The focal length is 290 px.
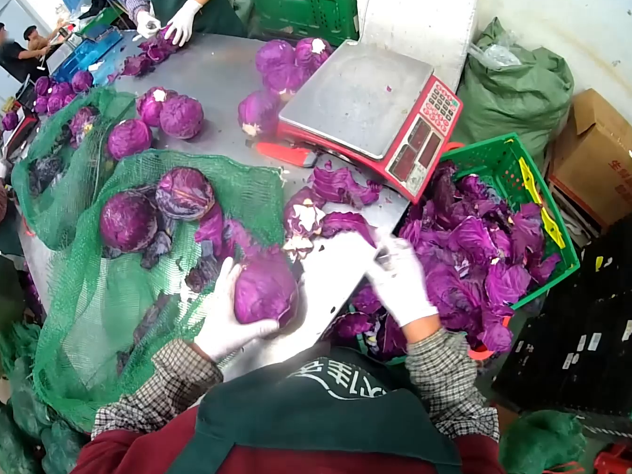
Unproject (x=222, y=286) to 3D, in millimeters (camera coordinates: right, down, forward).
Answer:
(-139, 74, 411)

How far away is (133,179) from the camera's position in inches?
20.58

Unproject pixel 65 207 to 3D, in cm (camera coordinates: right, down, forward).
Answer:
(-62.8, -7.4, 52.1)

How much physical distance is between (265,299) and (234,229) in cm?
20.8

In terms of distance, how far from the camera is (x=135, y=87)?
82.2 centimetres

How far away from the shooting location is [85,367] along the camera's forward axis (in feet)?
1.38

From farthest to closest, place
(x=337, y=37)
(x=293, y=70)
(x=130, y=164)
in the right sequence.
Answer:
(x=337, y=37) > (x=293, y=70) > (x=130, y=164)

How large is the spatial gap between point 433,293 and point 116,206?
0.64 m

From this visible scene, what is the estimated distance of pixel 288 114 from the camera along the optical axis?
0.52 meters

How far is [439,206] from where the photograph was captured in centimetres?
60.2

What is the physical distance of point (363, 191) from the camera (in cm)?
54.8

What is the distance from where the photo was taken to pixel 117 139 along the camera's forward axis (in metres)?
0.57

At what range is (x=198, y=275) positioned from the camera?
53.2cm

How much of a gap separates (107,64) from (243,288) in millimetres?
1380

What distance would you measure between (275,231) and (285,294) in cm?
15.3

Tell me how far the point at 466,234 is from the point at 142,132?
0.80 meters

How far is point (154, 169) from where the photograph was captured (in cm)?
54.5

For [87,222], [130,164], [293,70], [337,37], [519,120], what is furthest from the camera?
[337,37]

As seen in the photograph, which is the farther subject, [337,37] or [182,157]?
[337,37]

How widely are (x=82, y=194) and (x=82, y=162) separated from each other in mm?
88

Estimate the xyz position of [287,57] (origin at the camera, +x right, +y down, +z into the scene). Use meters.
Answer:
(-0.059, -0.448, 0.616)

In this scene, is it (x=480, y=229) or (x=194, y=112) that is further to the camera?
(x=194, y=112)

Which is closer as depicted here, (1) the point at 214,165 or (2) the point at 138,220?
(2) the point at 138,220
